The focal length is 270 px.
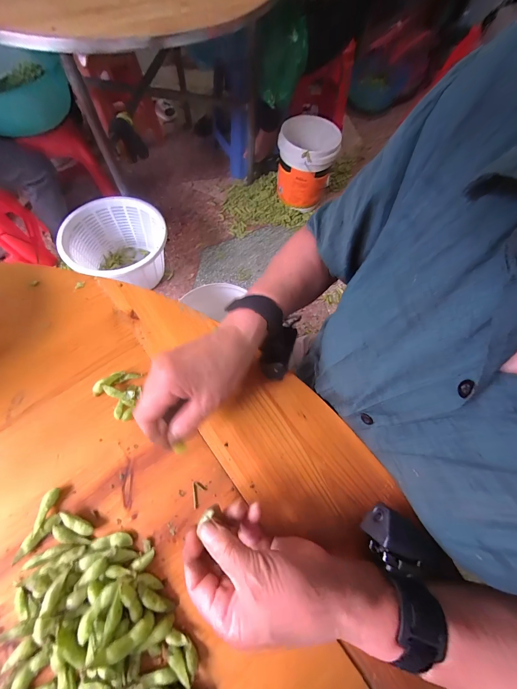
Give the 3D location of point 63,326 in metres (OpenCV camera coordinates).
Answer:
(-0.247, -0.023, 0.340)

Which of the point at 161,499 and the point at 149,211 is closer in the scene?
the point at 161,499

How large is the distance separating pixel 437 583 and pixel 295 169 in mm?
1563

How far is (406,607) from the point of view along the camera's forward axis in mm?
186

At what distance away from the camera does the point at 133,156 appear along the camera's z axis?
1224mm

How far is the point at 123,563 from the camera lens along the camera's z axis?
24.4cm

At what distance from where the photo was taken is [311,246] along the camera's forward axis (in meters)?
0.322

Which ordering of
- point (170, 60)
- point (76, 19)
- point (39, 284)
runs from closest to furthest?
point (39, 284) < point (76, 19) < point (170, 60)

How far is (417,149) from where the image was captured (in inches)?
7.69

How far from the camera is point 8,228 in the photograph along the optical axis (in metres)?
1.023

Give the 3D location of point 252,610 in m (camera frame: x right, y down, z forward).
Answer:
(-0.004, 0.182, 0.183)

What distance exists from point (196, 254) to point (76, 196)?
2.604 feet

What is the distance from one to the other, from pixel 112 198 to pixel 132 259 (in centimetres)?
26.4

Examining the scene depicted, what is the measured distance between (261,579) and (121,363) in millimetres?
257

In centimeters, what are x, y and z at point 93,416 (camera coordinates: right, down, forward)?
(-18.2, 8.0, 29.8)

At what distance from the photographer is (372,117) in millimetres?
2181

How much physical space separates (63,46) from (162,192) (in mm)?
850

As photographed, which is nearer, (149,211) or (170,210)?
(149,211)

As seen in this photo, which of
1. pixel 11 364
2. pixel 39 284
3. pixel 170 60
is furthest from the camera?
pixel 170 60

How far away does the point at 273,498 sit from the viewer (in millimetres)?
276

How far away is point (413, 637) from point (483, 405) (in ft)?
0.544

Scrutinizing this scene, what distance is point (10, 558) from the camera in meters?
0.247

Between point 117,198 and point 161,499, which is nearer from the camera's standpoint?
point 161,499
